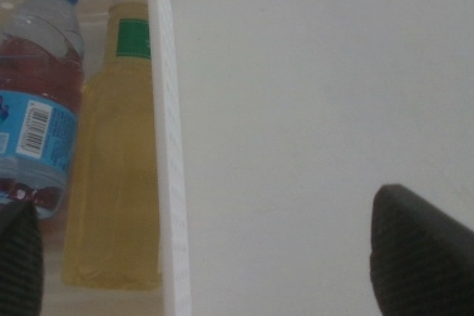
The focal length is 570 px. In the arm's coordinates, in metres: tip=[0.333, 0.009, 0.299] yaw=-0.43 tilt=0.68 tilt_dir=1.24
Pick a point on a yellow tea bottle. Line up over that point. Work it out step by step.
Yellow tea bottle: at (112, 223)
Going straight down, the gripper lands at: (241, 262)
Gap right in the picture ~ -0.076 m
Gap up in the picture ~ 0.024 m
Picture right, in the arm's axes = (cos(yaw), sin(yaw)) = (cos(-0.43), sin(-0.43)) = (0.909, -0.417)
Picture up, in the arm's axes = (-sin(yaw), cos(yaw)) = (0.417, 0.909)
Move = gap right * picture right + gap up * picture up = -0.076 * (0.909, -0.417) + 0.024 * (0.417, 0.909) = (-0.059, 0.054) m
Goal = tip + move = (0.333, 0.009) + (-0.059, 0.054) = (0.274, 0.063) m
Distance to move = sqrt((-0.059)**2 + 0.054**2) = 0.080 m
Lined up before moving (within 0.02 m)? 0.080 >= 0.02, so no
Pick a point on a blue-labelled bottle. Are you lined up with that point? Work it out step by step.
Blue-labelled bottle: at (14, 148)
Going straight down, the gripper lands at: (241, 262)
Gap right in the picture ~ -0.117 m
Gap up in the picture ~ 0.062 m
Picture right, in the arm's axes = (cos(yaw), sin(yaw)) = (cos(-0.43), sin(-0.43)) = (0.909, -0.417)
Picture up, in the arm's axes = (-sin(yaw), cos(yaw)) = (0.417, 0.909)
Move = gap right * picture right + gap up * picture up = -0.117 * (0.909, -0.417) + 0.062 * (0.417, 0.909) = (-0.080, 0.105) m
Goal = tip + move = (0.333, 0.009) + (-0.080, 0.105) = (0.253, 0.114) m
Distance to move = sqrt((-0.080)**2 + 0.105**2) = 0.132 m
Lined up (within 0.02 m)? 0.132 >= 0.02, so no
